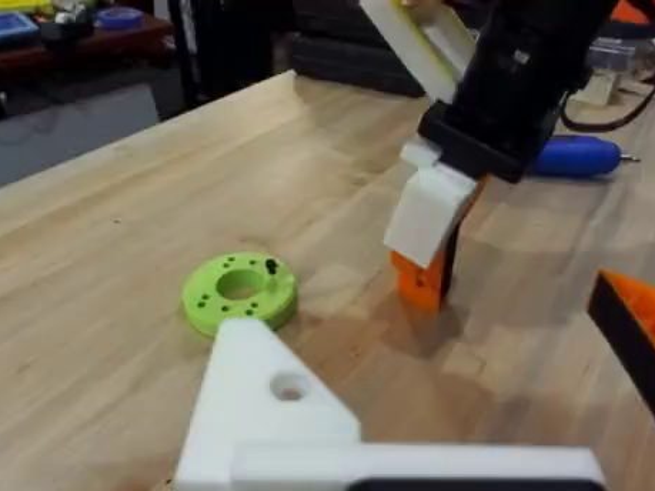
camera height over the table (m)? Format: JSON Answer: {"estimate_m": 0.292}
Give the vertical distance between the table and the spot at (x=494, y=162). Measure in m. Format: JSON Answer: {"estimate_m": 0.160}
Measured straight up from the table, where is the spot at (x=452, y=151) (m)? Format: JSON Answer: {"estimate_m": 0.159}
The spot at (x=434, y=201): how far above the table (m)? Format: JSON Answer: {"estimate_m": 0.125}
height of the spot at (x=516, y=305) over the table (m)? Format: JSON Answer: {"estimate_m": 0.000}
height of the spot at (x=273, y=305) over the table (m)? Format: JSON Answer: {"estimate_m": 0.020}
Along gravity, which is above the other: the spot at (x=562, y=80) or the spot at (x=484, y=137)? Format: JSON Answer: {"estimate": "spot at (x=562, y=80)"}
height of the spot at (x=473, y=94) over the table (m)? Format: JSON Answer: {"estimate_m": 0.190}
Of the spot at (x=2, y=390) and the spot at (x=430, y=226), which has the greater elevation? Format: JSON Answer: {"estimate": "spot at (x=430, y=226)"}
